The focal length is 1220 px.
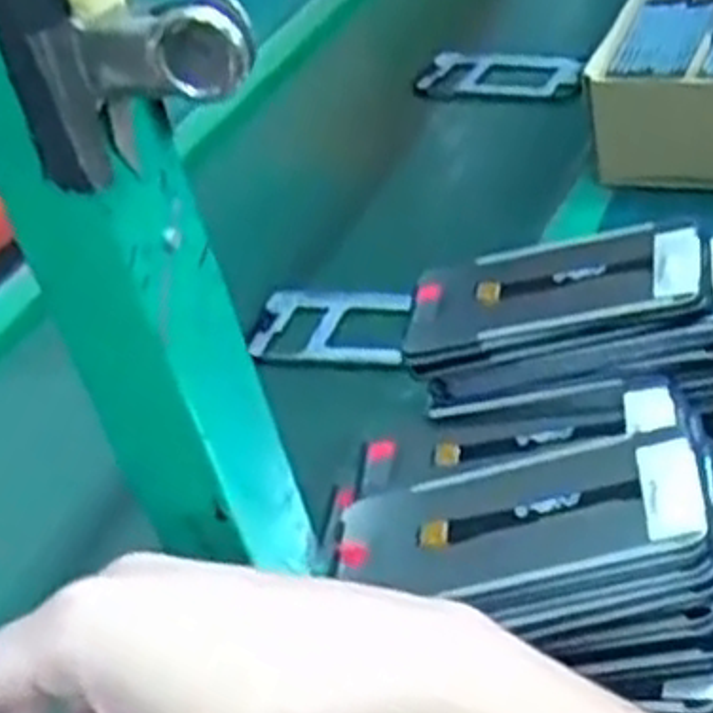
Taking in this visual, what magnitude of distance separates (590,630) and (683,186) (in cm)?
48.0

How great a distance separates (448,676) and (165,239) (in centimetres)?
16.4

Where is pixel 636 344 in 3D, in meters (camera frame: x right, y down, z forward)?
(0.137, -0.006, 0.585)

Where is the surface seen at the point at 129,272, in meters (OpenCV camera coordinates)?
(-0.069, -0.026, 0.386)

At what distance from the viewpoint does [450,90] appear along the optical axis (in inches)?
43.38

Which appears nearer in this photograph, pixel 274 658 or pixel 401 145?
pixel 274 658

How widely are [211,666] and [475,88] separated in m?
0.83

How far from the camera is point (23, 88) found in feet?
1.15

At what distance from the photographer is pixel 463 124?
1119 millimetres

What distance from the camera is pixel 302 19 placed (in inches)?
55.93

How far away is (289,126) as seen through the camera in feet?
4.92

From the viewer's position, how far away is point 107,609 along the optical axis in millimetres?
337

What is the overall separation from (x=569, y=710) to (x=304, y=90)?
1.22 meters

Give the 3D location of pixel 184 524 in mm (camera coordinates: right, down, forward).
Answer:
(-62, 61, 455)

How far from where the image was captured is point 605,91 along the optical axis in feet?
2.67

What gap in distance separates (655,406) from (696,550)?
5.51 inches

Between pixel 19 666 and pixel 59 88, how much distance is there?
15.9 cm

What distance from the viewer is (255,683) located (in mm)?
321

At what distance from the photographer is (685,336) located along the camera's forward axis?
57.8 centimetres
